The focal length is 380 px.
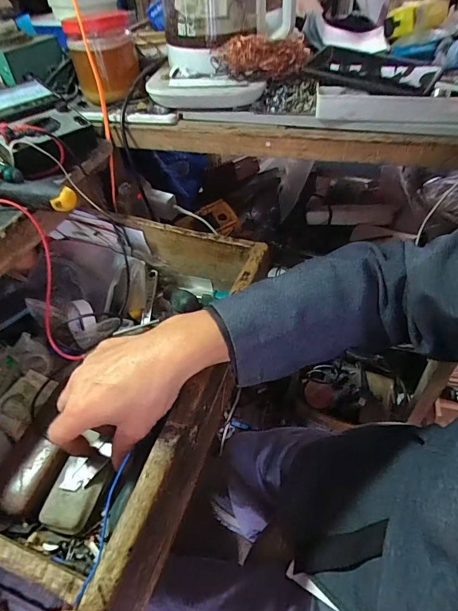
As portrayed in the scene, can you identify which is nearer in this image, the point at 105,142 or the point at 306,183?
the point at 105,142

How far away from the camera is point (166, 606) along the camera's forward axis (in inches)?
16.55

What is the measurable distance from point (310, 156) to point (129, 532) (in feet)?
1.50

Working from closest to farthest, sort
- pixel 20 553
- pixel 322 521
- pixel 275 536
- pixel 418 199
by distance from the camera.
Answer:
1. pixel 20 553
2. pixel 322 521
3. pixel 275 536
4. pixel 418 199

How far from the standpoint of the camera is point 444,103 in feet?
1.42

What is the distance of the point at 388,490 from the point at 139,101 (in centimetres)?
58.1

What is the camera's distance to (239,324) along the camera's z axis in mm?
323

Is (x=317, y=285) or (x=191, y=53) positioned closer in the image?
(x=317, y=285)

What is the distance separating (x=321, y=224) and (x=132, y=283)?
1.665 feet

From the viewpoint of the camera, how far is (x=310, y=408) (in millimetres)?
841

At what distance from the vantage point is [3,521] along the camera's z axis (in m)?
0.36

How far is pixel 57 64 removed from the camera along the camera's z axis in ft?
2.04

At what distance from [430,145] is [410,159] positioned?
0.080 ft

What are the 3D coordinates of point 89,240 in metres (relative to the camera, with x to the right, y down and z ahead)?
(-0.200, -0.093, 0.543)

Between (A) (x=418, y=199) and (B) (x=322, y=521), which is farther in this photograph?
(A) (x=418, y=199)

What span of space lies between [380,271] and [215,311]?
0.518 feet

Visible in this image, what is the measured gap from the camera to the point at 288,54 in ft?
1.62

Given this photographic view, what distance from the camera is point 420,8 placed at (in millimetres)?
551

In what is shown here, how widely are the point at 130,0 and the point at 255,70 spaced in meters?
0.58

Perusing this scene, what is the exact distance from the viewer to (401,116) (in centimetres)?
44.5

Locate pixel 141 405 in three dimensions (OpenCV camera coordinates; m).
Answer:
(-0.071, 0.081, 0.306)

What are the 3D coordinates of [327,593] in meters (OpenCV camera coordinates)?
(0.098, 0.286, 0.375)

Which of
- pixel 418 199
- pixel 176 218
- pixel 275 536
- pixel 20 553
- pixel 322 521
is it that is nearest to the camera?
pixel 20 553
